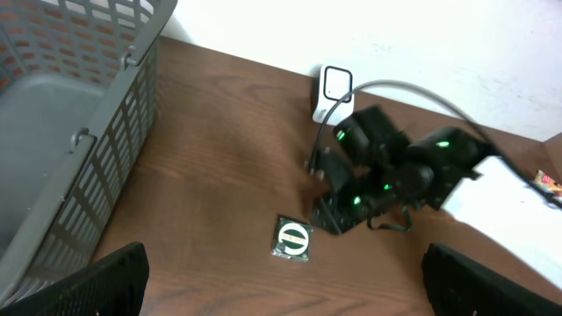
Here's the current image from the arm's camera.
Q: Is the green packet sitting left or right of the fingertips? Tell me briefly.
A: Right, no doubt.
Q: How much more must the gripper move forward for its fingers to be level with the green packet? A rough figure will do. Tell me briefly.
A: Roughly 34 centimetres ahead of the tips.
